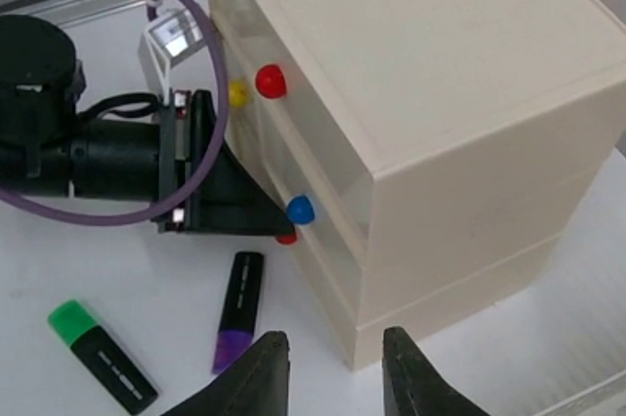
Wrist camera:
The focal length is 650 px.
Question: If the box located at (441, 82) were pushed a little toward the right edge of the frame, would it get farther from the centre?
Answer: Yes

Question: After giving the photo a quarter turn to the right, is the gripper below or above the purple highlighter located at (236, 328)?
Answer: Below

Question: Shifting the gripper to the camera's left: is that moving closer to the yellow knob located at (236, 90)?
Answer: Yes

